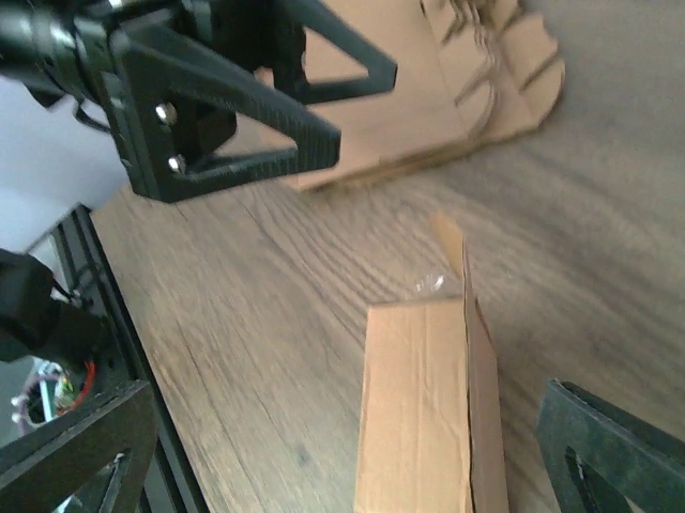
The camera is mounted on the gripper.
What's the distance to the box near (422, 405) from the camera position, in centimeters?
20.4 cm
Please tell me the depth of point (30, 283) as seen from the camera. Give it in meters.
0.392 m
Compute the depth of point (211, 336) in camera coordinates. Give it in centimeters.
42.5 cm
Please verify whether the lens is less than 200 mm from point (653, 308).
no
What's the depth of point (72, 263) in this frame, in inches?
23.8 in
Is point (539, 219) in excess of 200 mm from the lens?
yes
